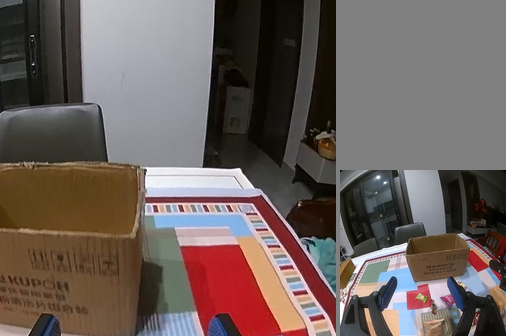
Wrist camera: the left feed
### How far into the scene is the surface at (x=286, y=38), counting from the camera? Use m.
approximately 2.652 m

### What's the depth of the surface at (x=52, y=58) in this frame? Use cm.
approximately 133.5 cm

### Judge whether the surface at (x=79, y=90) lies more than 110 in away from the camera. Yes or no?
no

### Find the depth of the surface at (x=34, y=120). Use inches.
approximately 36.0 in

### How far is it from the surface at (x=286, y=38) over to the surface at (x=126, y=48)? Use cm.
approximately 208.0 cm

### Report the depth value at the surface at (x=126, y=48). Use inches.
approximately 50.6 in

